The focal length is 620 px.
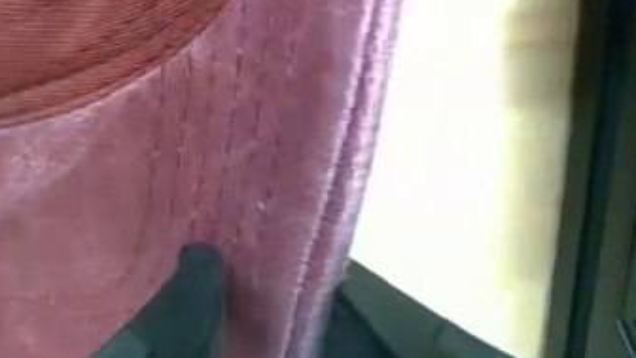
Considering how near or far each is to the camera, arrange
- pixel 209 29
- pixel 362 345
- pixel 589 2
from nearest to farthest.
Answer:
pixel 362 345, pixel 209 29, pixel 589 2

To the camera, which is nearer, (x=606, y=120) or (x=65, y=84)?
(x=65, y=84)

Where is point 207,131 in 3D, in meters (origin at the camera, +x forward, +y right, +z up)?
(0.108, -0.020, 0.008)

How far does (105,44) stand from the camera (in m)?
0.108

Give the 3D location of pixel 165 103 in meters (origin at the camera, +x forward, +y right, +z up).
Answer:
(0.112, -0.029, 0.014)

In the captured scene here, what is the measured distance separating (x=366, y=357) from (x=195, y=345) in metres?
0.022

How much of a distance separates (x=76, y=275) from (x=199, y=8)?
6.1 cm

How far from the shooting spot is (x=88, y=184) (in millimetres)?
118

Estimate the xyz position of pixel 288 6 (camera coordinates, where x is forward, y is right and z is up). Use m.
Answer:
(0.093, -0.005, 0.026)

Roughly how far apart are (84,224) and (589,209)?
110 mm

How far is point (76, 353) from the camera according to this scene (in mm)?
123

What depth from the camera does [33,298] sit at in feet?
0.400

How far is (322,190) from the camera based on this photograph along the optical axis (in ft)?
0.291

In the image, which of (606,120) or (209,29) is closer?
(209,29)

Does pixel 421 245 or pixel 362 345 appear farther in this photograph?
pixel 421 245

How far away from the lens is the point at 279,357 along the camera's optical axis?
9.5 centimetres

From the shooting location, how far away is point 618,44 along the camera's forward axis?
5.15 inches

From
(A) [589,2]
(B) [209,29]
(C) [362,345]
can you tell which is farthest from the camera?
(A) [589,2]

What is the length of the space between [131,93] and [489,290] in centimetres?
10.0

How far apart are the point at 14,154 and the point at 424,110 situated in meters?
0.087

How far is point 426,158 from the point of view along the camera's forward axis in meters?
0.143

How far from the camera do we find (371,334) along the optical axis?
0.251ft

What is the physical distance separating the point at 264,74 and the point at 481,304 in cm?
9.2
